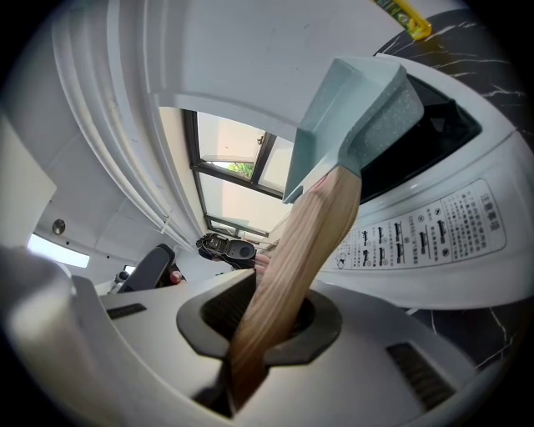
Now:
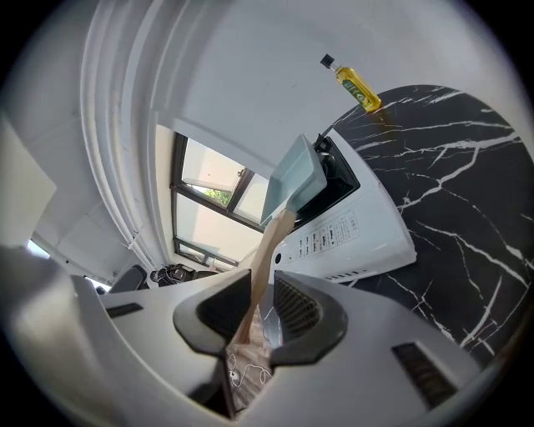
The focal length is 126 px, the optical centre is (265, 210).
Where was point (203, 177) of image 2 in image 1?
[221, 151]
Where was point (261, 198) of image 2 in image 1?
[286, 165]
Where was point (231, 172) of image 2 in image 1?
[250, 140]
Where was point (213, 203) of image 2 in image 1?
[236, 177]
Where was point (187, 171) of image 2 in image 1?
[204, 148]
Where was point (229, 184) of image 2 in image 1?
[251, 155]
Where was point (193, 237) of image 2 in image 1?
[222, 212]
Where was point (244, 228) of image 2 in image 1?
[272, 199]
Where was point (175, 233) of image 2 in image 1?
[205, 211]
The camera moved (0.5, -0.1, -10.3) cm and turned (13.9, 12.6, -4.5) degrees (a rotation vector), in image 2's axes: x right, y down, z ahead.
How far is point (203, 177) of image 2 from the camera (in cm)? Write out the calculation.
Match in image 1: (221, 151)
Lens distortion: too large to triangulate
Depth by eye ≈ 155.9 cm
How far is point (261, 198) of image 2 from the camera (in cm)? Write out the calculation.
Match in image 1: (286, 165)
Lens distortion: small
Corrected for the turn = (286, 165) rotated by (-13.9, -12.6, 4.5) degrees = (260, 198)
Parallax in x = 260 − 261 = -1 px, too small to triangulate
Depth by eye ≈ 156.2 cm
